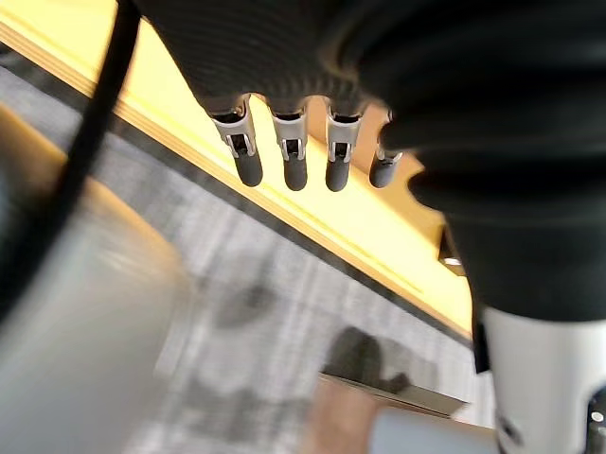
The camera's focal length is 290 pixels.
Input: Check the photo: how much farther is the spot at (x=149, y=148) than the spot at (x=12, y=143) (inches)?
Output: approx. 17.4 inches
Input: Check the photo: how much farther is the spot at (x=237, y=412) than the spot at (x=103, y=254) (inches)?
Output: approx. 17.8 inches
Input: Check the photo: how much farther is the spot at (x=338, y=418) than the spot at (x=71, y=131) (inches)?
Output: approx. 5.0 inches
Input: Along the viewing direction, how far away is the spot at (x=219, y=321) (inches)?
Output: approx. 21.1 inches
